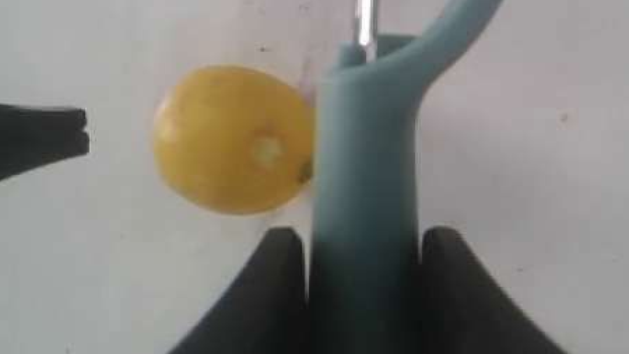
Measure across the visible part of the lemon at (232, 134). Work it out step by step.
Actual size ≈ 5.6 cm
Edges: (225, 212), (240, 66)
Size in the image = √((240 - 225)² + (212 - 66)²) = 147 px
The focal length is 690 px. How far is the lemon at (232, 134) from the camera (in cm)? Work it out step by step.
Depth = focal length · actual size / size in the image = 690 · 5.6 / 147 = 26.3 cm
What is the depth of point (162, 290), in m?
0.32
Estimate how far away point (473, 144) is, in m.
0.27
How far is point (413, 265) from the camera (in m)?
0.11
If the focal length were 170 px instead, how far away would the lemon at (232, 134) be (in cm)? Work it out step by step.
Depth = focal length · actual size / size in the image = 170 · 5.6 / 147 = 6.5 cm
